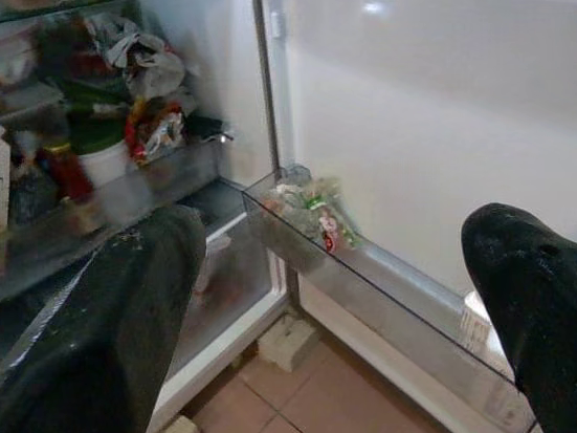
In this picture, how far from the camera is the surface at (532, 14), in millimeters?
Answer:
318 mm or so.
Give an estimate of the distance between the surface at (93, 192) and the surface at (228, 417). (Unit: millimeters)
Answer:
I get 504 mm.
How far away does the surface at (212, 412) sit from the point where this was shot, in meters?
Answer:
About 0.86 m from the camera.
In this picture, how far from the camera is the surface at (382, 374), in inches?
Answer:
Estimated at 31 in.
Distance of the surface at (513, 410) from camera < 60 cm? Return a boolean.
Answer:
true
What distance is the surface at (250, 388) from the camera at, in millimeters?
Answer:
Close to 887 mm.
